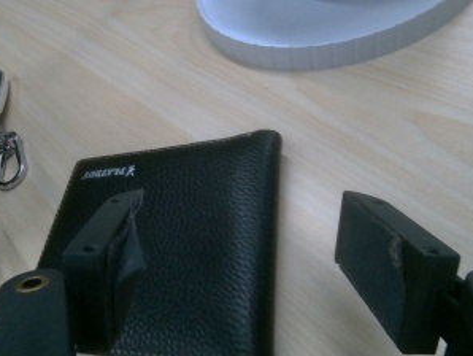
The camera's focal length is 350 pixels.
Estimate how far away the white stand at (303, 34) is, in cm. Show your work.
Actual span ≈ 11.8 cm
Opposite edges: (208, 34), (426, 34)
Span in the image = 426 - 208 = 218 px
Distance from the camera = focal length × actual span / span in the image = 350 × 11.8 / 218 = 18.9 cm
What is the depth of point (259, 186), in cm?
14.2
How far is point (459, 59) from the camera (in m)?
0.160
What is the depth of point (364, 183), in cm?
14.6
